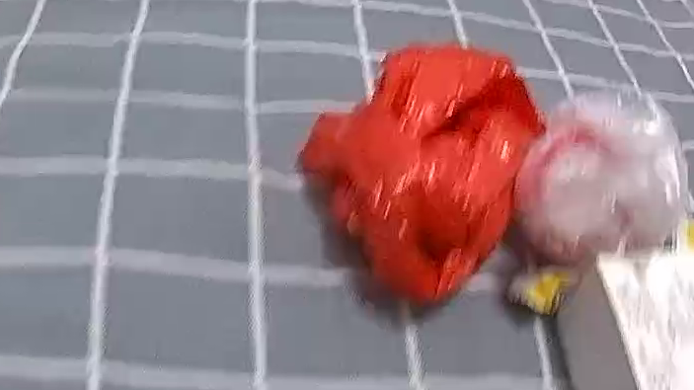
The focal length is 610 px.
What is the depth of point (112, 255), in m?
0.189
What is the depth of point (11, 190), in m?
0.198
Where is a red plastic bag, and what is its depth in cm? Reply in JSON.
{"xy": [422, 162], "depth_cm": 16.5}
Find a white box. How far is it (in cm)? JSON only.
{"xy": [674, 346], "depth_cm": 14.9}
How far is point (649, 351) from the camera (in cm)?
14.8
